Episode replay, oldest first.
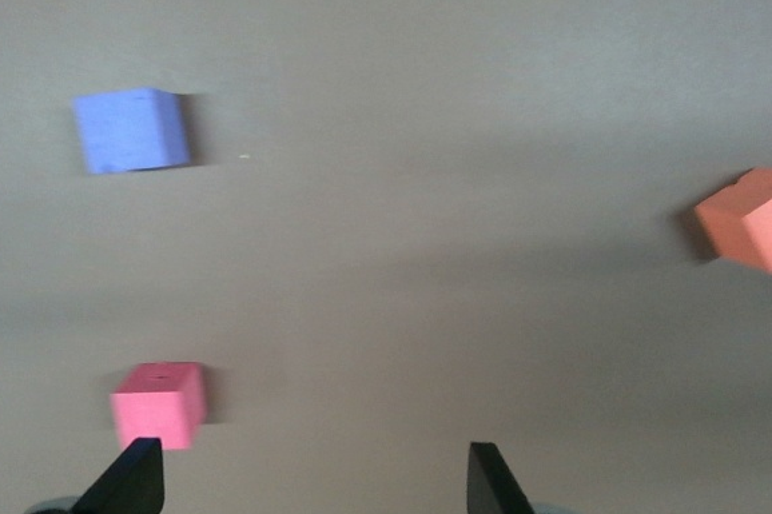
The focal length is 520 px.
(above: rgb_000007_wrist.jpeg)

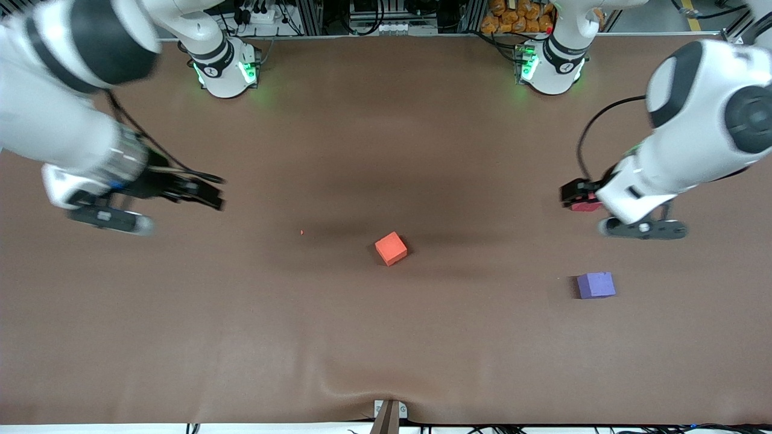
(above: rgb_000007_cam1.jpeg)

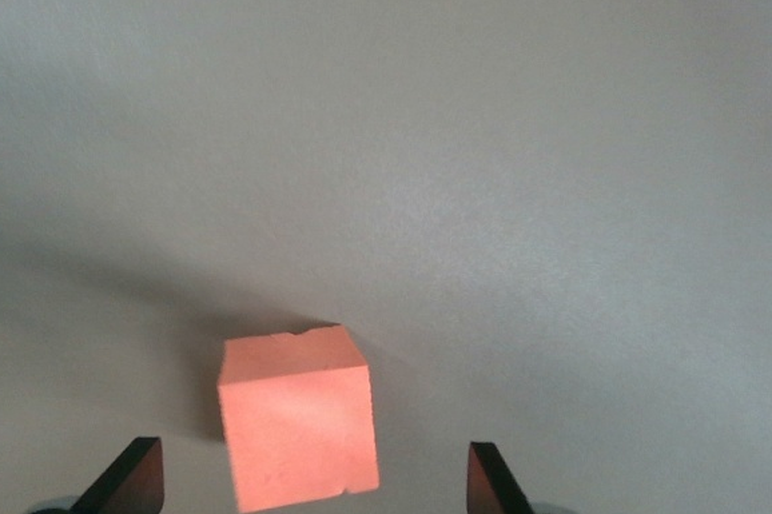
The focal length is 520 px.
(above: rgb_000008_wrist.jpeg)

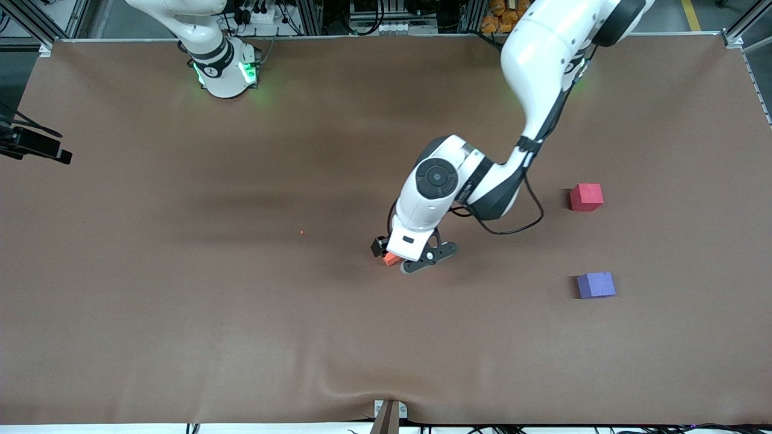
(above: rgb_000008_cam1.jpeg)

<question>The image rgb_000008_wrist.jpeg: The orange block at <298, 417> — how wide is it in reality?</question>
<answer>about 0.061m</answer>
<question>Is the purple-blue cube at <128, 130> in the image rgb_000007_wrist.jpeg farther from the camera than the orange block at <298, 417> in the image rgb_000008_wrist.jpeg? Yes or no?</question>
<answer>yes</answer>
